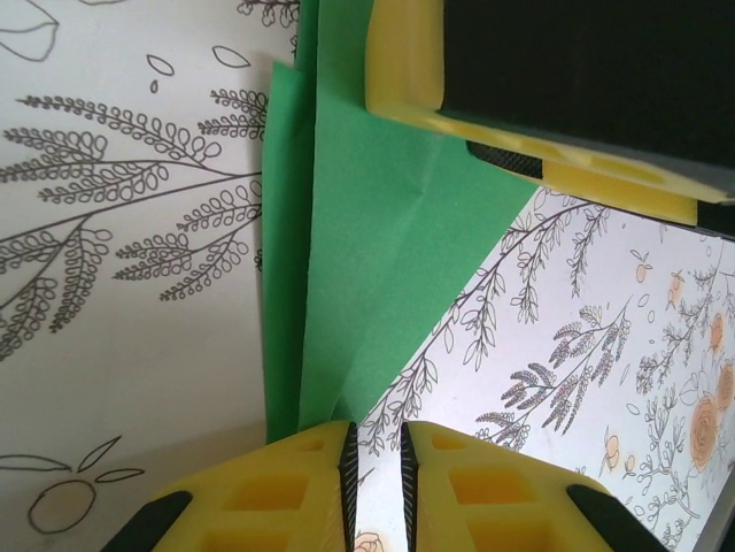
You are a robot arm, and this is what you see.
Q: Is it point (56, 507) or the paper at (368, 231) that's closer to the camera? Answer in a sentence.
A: Point (56, 507) is closer to the camera.
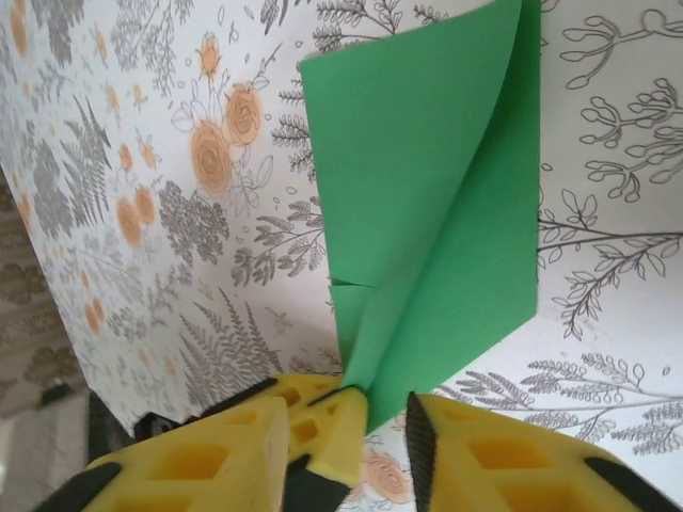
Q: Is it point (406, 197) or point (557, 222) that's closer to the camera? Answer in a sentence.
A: Point (557, 222) is closer to the camera.
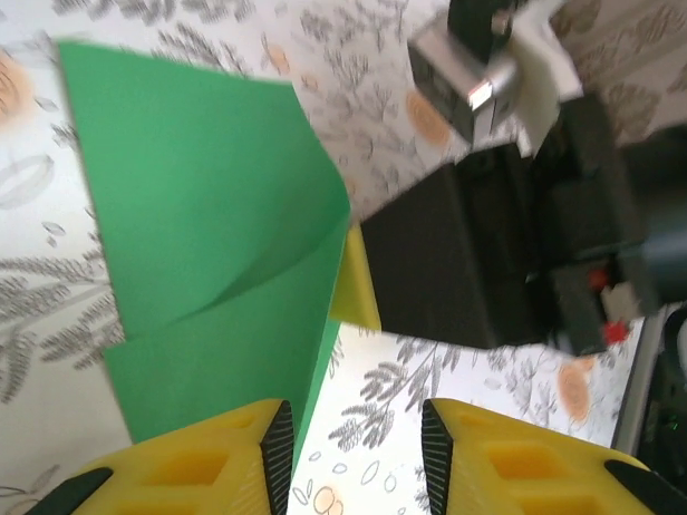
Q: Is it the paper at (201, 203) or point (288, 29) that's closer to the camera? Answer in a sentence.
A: The paper at (201, 203) is closer to the camera.
